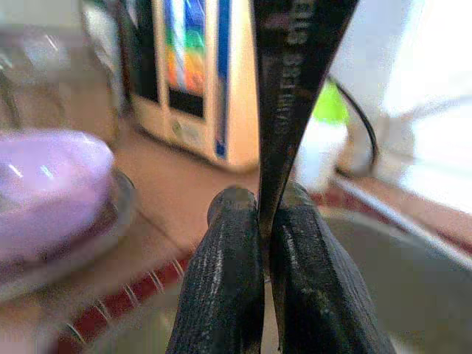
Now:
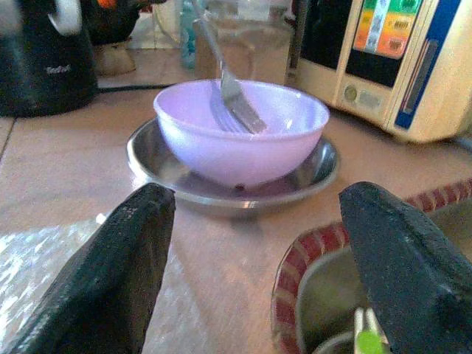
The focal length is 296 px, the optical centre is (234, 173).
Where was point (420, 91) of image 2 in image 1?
[224, 123]
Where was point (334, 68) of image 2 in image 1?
[159, 104]
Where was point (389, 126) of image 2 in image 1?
[213, 158]
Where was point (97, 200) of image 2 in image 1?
out of view
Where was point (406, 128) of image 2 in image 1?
[225, 159]
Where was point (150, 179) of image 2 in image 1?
out of view
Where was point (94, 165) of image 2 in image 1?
out of view
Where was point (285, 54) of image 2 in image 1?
[104, 94]
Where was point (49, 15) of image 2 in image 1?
out of view
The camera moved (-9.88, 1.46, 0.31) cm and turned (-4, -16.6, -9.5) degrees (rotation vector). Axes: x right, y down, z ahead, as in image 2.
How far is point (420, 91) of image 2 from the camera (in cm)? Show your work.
Same point in image 1: (224, 123)
Lens distortion: small
Without the rotation = (224, 123) rotated by (4, 16.6, 9.5) degrees = (322, 105)
Shift in x = 322 − 420 = -98 px
Pixels from centre = 322 − 234 = 88 px
Depth = (focal length × move right − pixels from centre × move ahead) / shift = (296 × (-9.88) − 88 × 0.31) / (-98) = (-2924.48 − 27.28) / (-98) = -2951.76 / (-98) = 30.1 cm
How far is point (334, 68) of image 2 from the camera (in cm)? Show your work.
Same point in image 1: (159, 104)
Lens distortion: small
Without the rotation = (159, 104) rotated by (4, 16.6, 9.5) degrees = (259, 79)
Shift in x = 259 − 334 = -75 px
Pixels from centre = 259 − 234 = 25 px
Depth = (focal length × move right − pixels from centre × move ahead) / shift = (296 × (-9.88) − 25 × 0.31) / (-75) = (-2924.48 − 7.75) / (-75) = -2932.23 / (-75) = 39.1 cm
